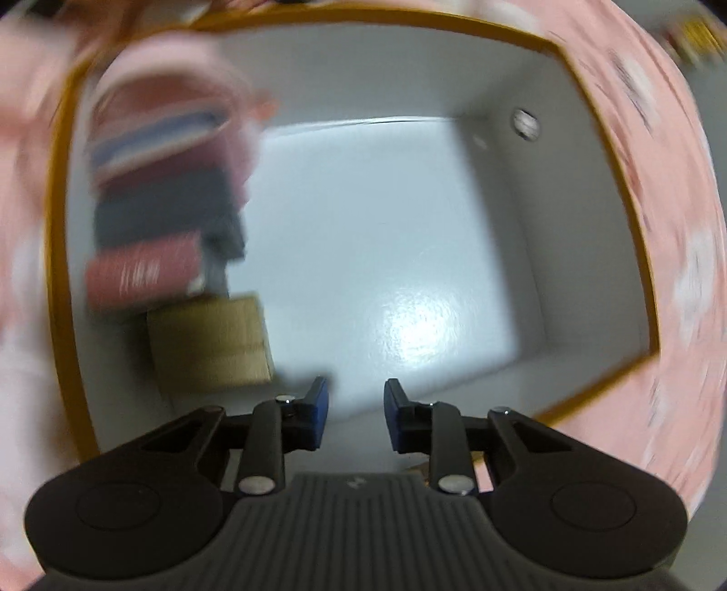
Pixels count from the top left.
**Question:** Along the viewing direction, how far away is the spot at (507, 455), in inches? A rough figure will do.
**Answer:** 3 in

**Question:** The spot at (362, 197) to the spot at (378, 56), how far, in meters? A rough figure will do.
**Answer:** 0.10 m

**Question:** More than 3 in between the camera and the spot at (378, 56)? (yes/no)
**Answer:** yes

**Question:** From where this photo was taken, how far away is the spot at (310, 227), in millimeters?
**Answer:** 231 mm

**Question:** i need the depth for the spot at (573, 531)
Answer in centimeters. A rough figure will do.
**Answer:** 4 cm

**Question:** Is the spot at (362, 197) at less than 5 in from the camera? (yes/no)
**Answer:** no

